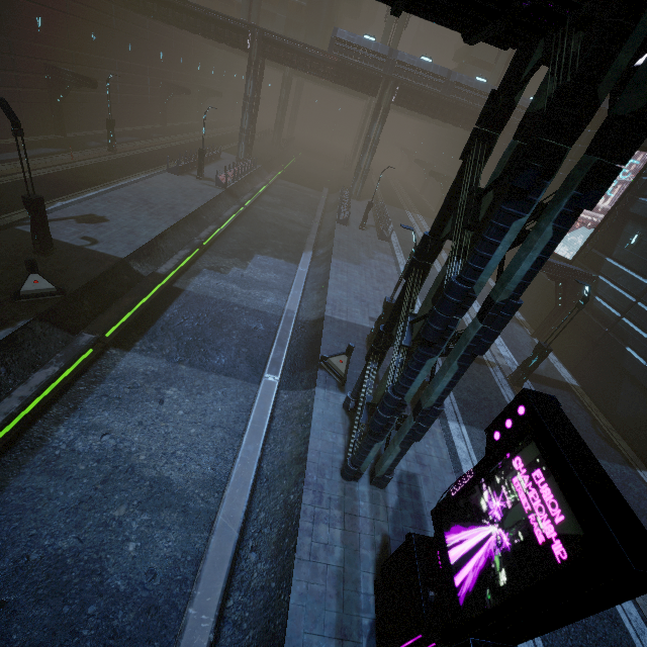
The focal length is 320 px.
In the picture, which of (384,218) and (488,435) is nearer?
(488,435)

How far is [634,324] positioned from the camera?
52.6 feet

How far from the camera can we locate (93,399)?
34.3ft

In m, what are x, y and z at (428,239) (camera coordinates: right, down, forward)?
(2.57, -2.07, 7.95)

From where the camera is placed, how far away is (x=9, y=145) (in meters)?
22.6

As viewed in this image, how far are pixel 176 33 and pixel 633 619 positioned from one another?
60.1 m

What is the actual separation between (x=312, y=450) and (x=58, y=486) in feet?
22.0

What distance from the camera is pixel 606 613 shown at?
8523mm

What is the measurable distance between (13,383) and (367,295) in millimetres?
15813

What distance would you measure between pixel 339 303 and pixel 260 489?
34.3ft

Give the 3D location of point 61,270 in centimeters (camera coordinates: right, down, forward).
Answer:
(-1089, -220, 1343)

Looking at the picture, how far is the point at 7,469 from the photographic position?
8.30 metres

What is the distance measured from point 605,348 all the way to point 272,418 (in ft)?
57.5

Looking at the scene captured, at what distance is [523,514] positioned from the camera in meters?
4.36

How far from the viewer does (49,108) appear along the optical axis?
2611 centimetres

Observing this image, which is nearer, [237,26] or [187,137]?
[237,26]

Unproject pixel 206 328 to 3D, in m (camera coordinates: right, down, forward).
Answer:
(-5.32, 0.21, 14.74)

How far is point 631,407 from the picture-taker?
49.7 feet

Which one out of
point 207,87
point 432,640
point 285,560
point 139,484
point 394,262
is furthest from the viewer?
point 207,87

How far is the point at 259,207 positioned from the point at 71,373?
2313 cm

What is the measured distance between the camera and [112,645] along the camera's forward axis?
644 centimetres

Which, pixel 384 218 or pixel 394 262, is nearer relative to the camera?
pixel 394 262

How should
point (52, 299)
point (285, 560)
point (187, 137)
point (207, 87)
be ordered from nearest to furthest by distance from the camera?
point (285, 560) < point (52, 299) < point (187, 137) < point (207, 87)
